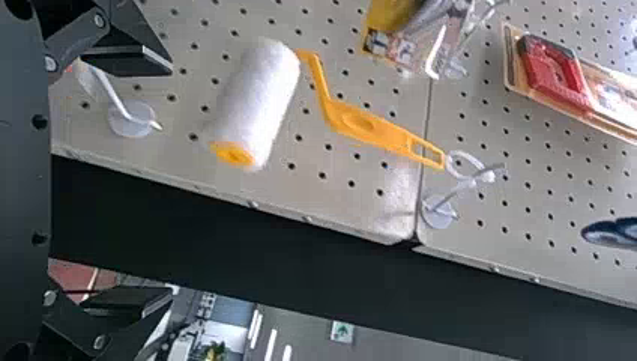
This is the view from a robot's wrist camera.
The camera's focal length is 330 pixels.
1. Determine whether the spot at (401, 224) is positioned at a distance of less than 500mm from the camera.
Yes
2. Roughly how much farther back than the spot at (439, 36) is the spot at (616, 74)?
~109mm
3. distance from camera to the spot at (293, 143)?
~303mm
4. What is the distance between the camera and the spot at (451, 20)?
~307mm
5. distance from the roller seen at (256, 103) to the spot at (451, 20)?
~225mm
